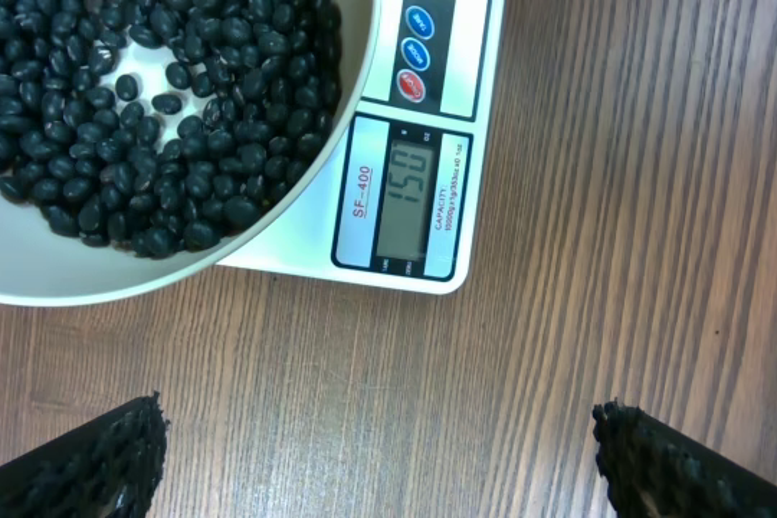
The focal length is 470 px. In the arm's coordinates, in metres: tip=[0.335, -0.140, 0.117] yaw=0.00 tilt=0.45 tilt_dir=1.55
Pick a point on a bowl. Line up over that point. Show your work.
Bowl: pixel (3, 261)
Where the gripper would land: (389, 331)
Error right in the image ≈ -0.114 m
Error up in the image ≈ 0.032 m
Image right, in the arm's axes = (cos(yaw), sin(yaw)) = (cos(0.00), sin(0.00)) = (1.000, 0.000)
Image up, in the arm's axes = (-sin(yaw), cos(yaw)) = (0.000, 1.000)
Move = error right · image right + error up · image up = -0.114 · (1.000, 0.000) + 0.032 · (0.000, 1.000) = (-0.114, 0.032) m
Target = tip + move = (0.335, -0.140) + (-0.114, 0.032) = (0.221, -0.108) m
Length of the move = √((-0.114)² + 0.032²) = 0.118 m
Already lined up (within 0.02 m)? 0.118 ≥ 0.02, so no
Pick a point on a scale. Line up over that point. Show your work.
Scale: pixel (373, 229)
Where the gripper would land: (389, 331)
Error right in the image ≈ -0.007 m
Error up in the image ≈ 0.047 m
Image right, in the arm's axes = (cos(yaw), sin(yaw)) = (cos(0.00), sin(0.00)) = (1.000, 0.000)
Image up, in the arm's axes = (-sin(yaw), cos(yaw)) = (0.000, 1.000)
Move = error right · image right + error up · image up = -0.007 · (1.000, 0.000) + 0.047 · (0.000, 1.000) = (-0.007, 0.047) m
Target = tip + move = (0.335, -0.140) + (-0.007, 0.047) = (0.328, -0.093) m
Length of the move = √((-0.007)² + 0.047²) = 0.048 m
Already lined up (within 0.02 m)? 0.048 ≥ 0.02, so no
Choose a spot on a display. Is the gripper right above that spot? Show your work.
Display: pixel (402, 232)
Where the gripper would land: (389, 331)
Error right in the image ≈ 0.005 m
Error up in the image ≈ 0.046 m
Image right, in the arm's axes = (cos(yaw), sin(yaw)) = (cos(0.00), sin(0.00)) = (1.000, 0.000)
Image up, in the arm's axes = (-sin(yaw), cos(yaw)) = (0.000, 1.000)
Move = error right · image right + error up · image up = 0.005 · (1.000, 0.000) + 0.046 · (0.000, 1.000) = (0.005, 0.046) m
Target = tip + move = (0.335, -0.140) + (0.005, 0.046) = (0.340, -0.094) m
Length of the move = √(0.005² + 0.046²) = 0.046 m
Lined up (within 0.02 m)? 0.046 ≥ 0.02, so no
